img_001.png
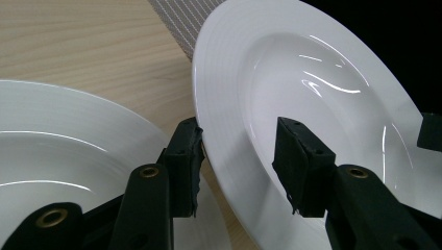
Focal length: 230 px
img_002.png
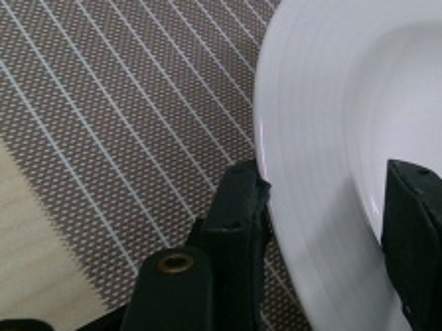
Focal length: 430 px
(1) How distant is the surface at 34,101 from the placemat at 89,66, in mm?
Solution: 26 mm
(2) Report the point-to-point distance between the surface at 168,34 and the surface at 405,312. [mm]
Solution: 155 mm
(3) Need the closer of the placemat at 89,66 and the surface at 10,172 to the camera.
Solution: The surface at 10,172
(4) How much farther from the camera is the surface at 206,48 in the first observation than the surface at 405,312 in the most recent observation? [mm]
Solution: 23 mm
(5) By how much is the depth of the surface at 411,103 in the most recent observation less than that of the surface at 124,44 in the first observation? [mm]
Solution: 59 mm
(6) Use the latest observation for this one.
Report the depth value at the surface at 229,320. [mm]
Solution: 77 mm
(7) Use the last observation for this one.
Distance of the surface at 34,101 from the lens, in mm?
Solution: 163 mm
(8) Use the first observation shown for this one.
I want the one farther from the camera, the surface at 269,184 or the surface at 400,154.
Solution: The surface at 400,154
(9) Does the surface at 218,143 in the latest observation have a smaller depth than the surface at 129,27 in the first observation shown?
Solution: Yes
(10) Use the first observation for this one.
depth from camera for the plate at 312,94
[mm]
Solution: 187 mm
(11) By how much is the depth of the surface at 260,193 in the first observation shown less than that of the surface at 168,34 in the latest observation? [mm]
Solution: 106 mm
